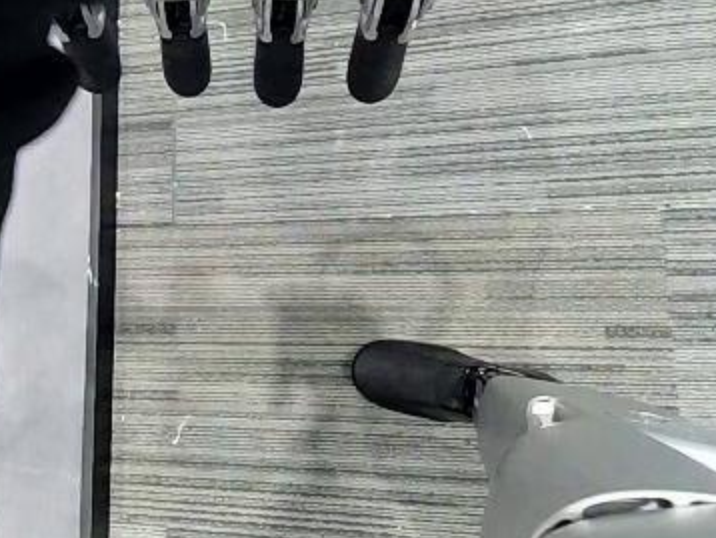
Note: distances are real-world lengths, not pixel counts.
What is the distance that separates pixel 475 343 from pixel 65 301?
15.09 inches

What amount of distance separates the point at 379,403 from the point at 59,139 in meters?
0.39

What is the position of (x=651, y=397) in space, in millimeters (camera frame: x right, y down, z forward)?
(243, 108, 611)

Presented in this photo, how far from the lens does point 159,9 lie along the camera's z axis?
0.14 meters

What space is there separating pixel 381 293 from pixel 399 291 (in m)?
0.02

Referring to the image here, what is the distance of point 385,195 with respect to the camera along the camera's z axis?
2.074 feet

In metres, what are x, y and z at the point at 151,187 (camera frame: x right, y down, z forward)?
(-0.221, -0.088, 0.648)

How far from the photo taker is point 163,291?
640 mm

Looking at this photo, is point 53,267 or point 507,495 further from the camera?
point 53,267

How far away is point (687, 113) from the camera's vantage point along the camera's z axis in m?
0.62

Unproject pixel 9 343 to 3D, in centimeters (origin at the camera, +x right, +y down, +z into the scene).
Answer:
(-27.8, 6.1, 46.8)

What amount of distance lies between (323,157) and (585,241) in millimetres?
249

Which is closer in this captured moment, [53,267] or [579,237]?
[53,267]

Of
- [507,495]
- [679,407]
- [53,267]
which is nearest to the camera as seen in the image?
[507,495]

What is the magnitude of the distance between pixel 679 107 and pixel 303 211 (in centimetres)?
34.5

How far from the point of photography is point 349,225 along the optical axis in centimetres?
63.3

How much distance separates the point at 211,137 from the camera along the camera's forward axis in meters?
0.65

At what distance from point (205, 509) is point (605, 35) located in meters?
0.59

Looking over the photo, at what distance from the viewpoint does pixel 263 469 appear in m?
0.62

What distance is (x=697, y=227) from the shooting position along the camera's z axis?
61.8 cm

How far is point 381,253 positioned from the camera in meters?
0.63

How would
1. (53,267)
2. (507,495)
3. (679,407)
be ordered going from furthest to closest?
(679,407), (53,267), (507,495)
